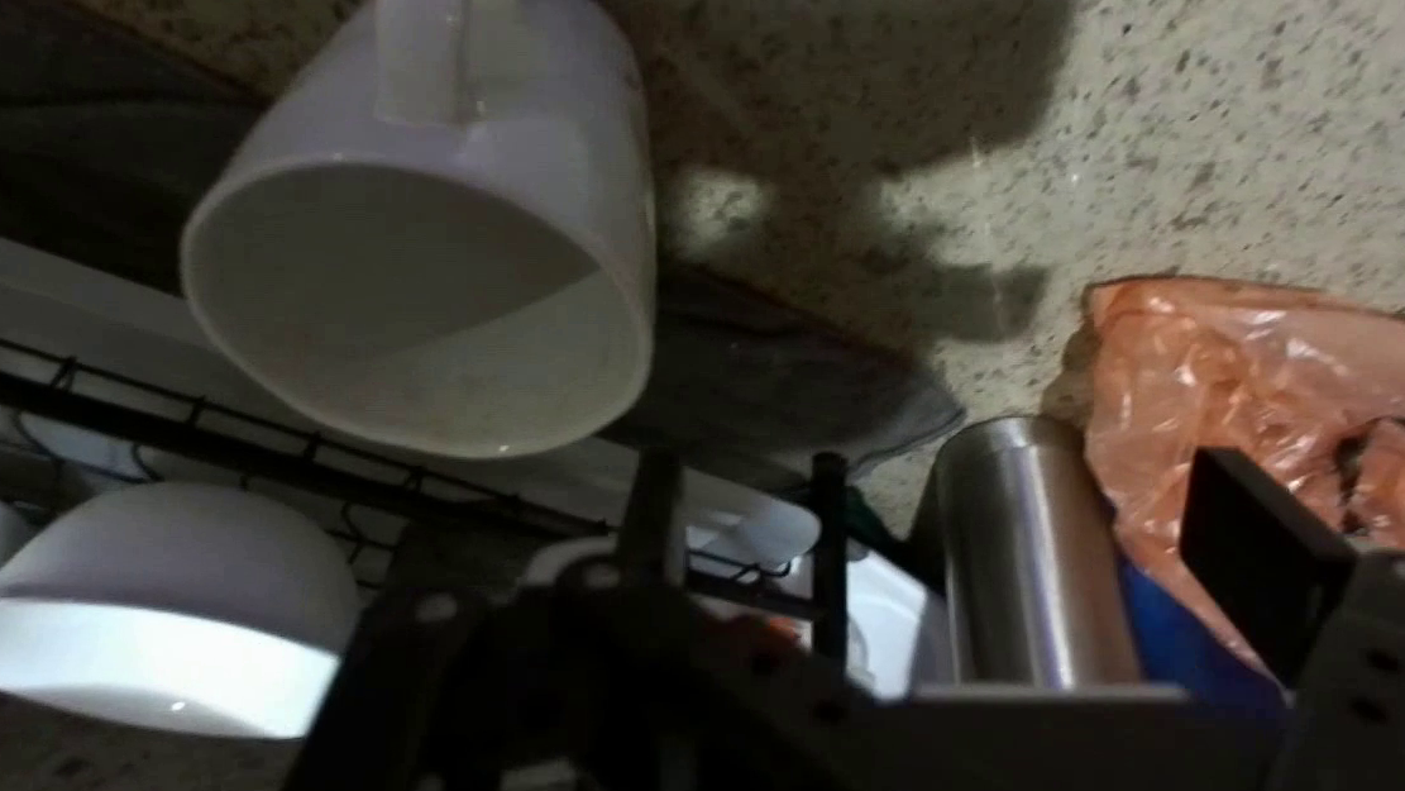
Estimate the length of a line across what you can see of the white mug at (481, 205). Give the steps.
Real size ≈ 13.5 cm
Edge pixels: (332, 428), (608, 17)
Apparent size = √((608 - 332)² + (428 - 17)²) = 495 px
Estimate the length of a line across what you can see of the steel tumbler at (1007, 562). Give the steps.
Real size ≈ 7.1 cm
Edge pixels: (947, 576), (1113, 540)
Apparent size = √((1113 - 947)² + (576 - 540)²) = 170 px
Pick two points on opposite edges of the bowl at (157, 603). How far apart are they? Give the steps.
Real size ≈ 9.2 cm
Edge pixels: (131, 724), (171, 484)
Apparent size = √((171 - 131)² + (724 - 484)²) = 243 px
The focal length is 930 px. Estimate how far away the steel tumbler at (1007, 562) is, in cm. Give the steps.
Distance = focal length × real size / apparent size = 930 × 7.1 / 170 = 38.8 cm
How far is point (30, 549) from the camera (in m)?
0.321
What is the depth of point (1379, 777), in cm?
7.5
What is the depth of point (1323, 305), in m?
0.347
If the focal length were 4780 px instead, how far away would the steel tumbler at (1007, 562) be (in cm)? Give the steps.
Distance = focal length × real size / apparent size = 4780 × 7.1 / 170 = 199.6 cm
